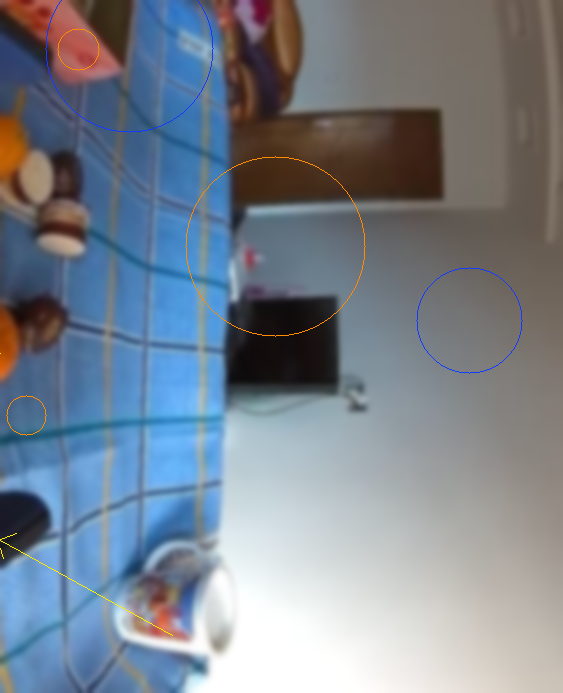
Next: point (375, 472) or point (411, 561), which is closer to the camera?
Point (411, 561)
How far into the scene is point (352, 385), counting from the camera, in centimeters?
About 198 centimeters
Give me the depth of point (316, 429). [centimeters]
About 182 centimeters
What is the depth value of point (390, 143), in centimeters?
About 424 centimeters
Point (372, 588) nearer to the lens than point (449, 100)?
Yes
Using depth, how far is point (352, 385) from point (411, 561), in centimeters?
About 86 centimeters
